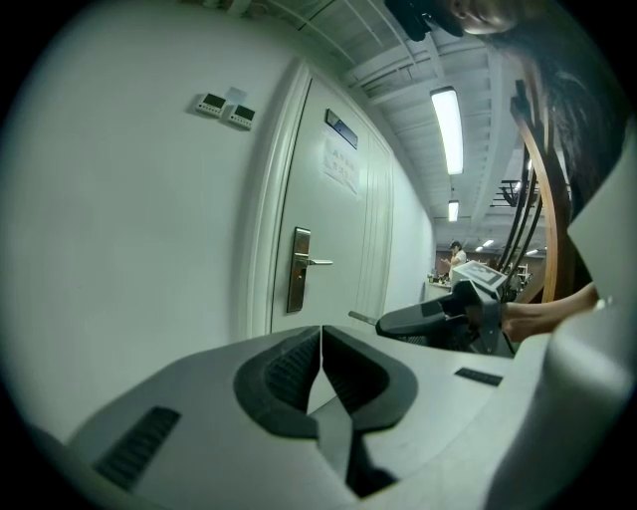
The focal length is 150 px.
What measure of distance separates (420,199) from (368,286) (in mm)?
2091

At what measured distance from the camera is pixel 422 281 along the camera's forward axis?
2520 millimetres

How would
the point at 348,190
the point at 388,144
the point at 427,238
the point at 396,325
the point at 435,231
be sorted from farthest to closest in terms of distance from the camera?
the point at 435,231 > the point at 427,238 > the point at 388,144 > the point at 348,190 > the point at 396,325

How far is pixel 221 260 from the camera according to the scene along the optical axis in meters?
0.39

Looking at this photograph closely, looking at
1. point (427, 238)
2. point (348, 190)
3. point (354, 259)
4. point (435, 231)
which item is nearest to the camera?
point (348, 190)

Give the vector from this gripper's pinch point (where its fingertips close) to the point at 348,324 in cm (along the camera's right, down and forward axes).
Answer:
(17.5, 37.2, 74.5)

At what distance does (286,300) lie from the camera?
551mm

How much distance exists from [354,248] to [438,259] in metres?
4.07

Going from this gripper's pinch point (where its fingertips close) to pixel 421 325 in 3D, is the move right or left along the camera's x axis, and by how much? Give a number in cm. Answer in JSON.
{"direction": "right", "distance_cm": 10.3}

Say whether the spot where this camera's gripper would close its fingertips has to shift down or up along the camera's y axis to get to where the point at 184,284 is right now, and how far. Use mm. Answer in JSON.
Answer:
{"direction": "down", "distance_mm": 27}

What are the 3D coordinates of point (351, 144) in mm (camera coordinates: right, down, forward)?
(198, -653, 771)

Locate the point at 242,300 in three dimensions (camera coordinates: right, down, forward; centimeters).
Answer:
(-23.6, 14.3, 42.6)

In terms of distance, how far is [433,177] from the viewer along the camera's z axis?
1961 millimetres

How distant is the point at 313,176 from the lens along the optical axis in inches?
23.57

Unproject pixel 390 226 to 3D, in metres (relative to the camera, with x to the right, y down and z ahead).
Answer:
(0.586, -0.225, 1.147)

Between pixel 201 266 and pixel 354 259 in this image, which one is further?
pixel 354 259

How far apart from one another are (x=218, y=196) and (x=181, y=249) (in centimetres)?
17.7

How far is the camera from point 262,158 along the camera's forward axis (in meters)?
0.44

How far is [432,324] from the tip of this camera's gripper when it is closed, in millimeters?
118

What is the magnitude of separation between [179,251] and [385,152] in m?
1.51

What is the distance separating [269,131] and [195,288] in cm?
56.9

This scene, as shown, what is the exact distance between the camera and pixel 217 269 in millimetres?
382

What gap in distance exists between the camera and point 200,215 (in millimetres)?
340

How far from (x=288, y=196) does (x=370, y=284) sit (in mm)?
792

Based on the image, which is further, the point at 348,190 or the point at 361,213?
the point at 361,213

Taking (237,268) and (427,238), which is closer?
(237,268)

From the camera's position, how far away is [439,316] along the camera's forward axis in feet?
0.43
